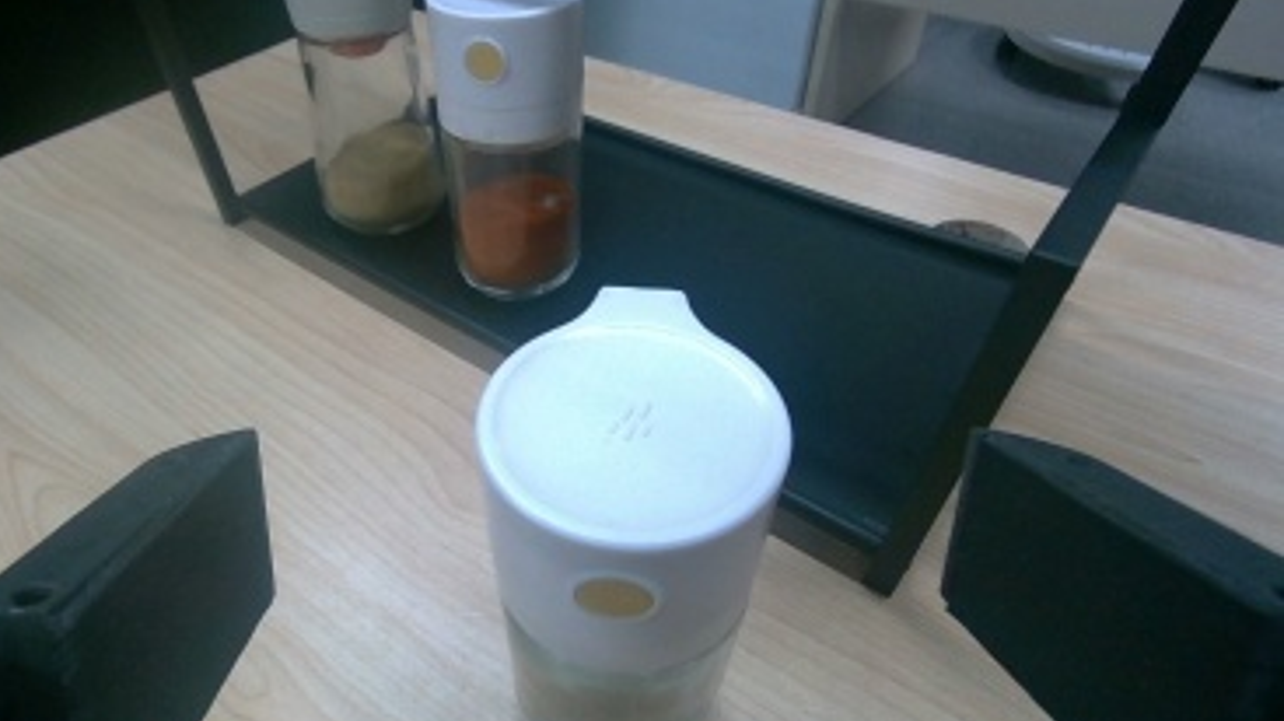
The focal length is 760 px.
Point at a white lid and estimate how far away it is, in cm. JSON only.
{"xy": [631, 418], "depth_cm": 16.0}
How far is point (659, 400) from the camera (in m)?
0.16
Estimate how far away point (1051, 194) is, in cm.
45.9
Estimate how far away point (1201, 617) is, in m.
0.06
